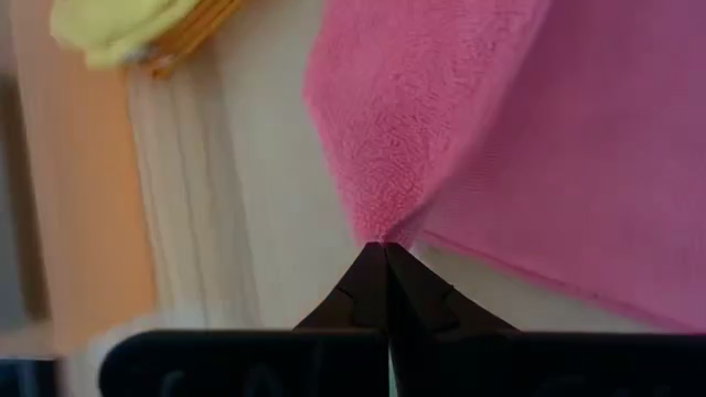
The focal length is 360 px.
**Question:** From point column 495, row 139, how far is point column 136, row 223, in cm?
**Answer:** distance from point column 495, row 139 to point column 136, row 223 is roughly 26.3 centimeters

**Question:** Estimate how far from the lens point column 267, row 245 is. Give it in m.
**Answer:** Relative to the camera, point column 267, row 245 sits at a depth of 0.219 meters.

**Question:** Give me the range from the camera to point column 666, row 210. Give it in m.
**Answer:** Point column 666, row 210 sits 0.131 meters from the camera.

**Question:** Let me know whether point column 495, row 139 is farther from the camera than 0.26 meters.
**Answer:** No.

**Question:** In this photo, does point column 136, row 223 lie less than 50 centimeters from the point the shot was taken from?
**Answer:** Yes.

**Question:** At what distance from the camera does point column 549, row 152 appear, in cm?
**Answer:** In this image, the depth of point column 549, row 152 is roughly 14.8 centimeters.

